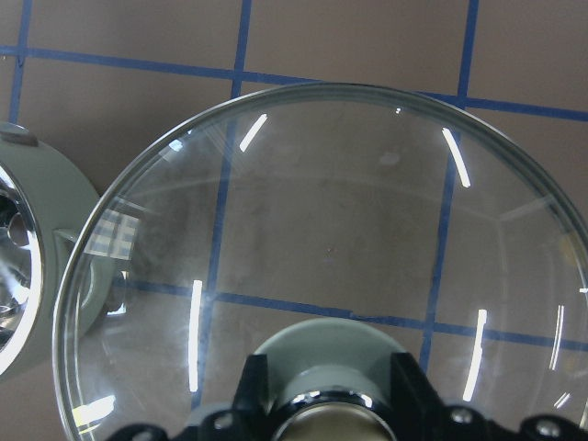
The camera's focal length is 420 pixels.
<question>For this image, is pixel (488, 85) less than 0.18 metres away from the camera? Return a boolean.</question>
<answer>false</answer>
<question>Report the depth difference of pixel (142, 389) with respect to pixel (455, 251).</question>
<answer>approx. -0.215 metres</answer>
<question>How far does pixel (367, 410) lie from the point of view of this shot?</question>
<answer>approx. 0.127 metres</answer>
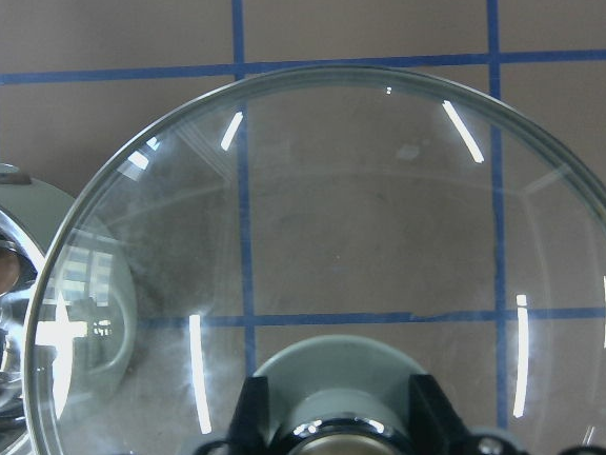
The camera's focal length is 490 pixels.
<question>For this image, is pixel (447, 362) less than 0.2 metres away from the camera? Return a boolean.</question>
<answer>false</answer>
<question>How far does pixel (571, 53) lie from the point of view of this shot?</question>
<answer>approx. 0.441 metres</answer>
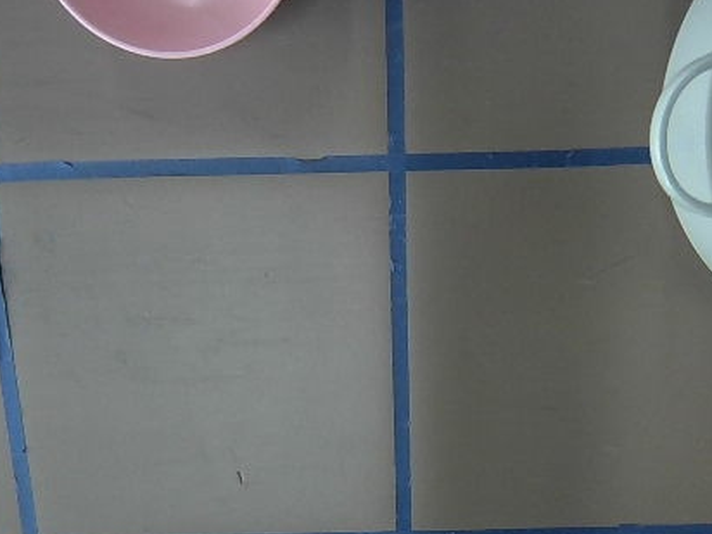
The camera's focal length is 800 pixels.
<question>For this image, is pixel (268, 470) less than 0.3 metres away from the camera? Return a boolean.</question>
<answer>false</answer>
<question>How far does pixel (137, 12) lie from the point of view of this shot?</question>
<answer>approx. 0.428 metres</answer>
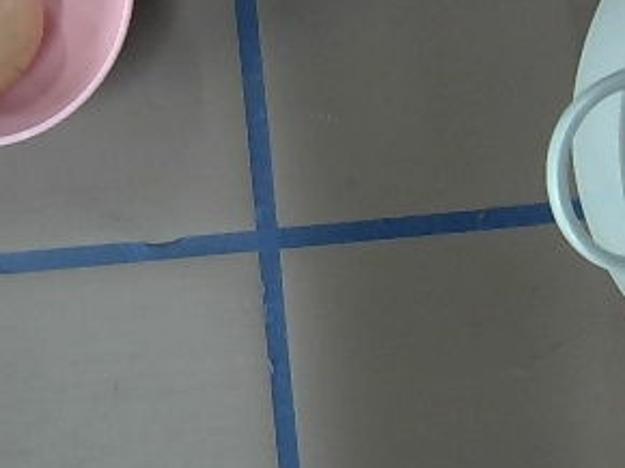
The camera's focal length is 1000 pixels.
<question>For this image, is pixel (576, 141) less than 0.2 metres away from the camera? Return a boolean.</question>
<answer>false</answer>
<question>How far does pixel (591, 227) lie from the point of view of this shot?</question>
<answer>approx. 0.407 metres</answer>
